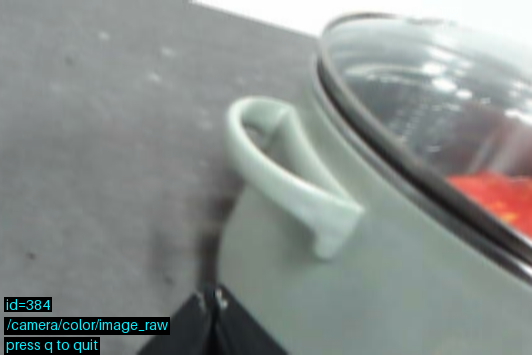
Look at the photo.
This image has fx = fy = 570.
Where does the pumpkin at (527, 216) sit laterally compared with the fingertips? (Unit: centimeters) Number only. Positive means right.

+13.6

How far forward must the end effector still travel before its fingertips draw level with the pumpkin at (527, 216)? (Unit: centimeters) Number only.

11.1

